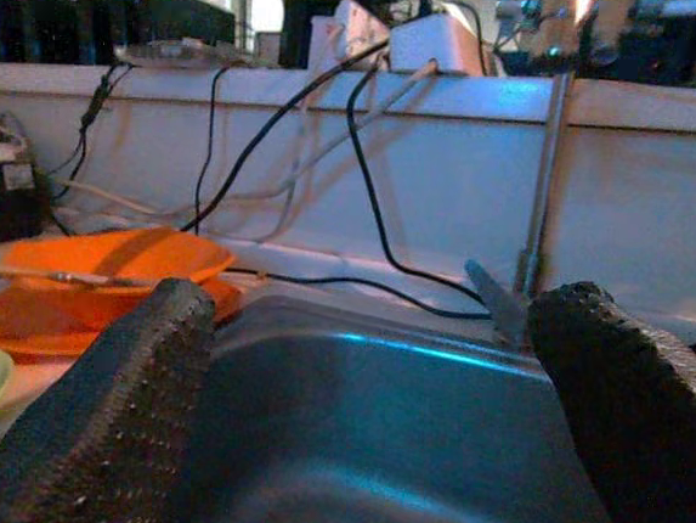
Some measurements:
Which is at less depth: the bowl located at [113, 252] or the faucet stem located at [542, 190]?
The faucet stem, I think.
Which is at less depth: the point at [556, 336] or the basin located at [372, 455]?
The point at [556, 336], I think.
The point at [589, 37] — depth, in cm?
Its depth is about 21.2 centimetres.
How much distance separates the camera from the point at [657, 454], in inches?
Depth: 2.7 inches.
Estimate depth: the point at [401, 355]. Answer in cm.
Looks like 42.2 centimetres.
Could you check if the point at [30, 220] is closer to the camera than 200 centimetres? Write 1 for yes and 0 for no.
1
